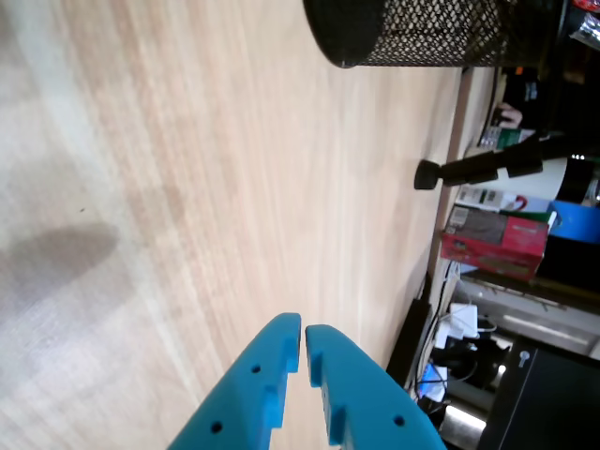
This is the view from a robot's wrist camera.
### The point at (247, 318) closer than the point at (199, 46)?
no

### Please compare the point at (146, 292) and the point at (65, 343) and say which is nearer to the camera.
the point at (65, 343)

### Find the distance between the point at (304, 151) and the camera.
roughly 8.1 inches

